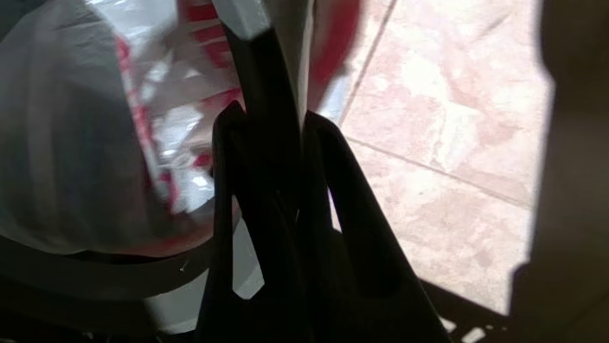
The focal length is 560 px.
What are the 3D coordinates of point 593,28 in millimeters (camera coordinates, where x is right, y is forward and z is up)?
(199, 405, 100)

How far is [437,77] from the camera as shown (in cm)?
46.1

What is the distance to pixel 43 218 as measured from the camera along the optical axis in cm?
21.2

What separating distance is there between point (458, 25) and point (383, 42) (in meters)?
0.057

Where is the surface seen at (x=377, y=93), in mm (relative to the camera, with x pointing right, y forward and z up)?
(61, 486, 67)

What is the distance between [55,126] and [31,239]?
4.7 cm

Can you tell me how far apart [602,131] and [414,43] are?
0.526ft

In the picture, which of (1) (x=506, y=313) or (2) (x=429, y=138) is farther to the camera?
(1) (x=506, y=313)

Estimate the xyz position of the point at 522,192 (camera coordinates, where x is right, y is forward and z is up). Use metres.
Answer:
(0.190, 0.520, -0.018)

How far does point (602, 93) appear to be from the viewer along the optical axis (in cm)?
43.7

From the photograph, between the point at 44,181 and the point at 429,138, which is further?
the point at 429,138

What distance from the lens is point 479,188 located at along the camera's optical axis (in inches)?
20.84

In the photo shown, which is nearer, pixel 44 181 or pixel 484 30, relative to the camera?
pixel 44 181

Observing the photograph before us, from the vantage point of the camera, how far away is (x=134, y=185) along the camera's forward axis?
20.4 centimetres

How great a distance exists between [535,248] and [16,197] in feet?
1.598

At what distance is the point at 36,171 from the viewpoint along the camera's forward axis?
20.9 cm

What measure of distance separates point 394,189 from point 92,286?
0.394m

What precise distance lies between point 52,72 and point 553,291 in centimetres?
54.6

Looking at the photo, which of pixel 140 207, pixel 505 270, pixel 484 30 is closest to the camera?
pixel 140 207

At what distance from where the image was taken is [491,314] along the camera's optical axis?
0.648 metres

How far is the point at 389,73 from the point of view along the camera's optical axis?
0.470 metres

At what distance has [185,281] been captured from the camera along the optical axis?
0.625 ft

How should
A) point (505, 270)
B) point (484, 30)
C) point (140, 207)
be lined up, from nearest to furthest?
1. point (140, 207)
2. point (484, 30)
3. point (505, 270)
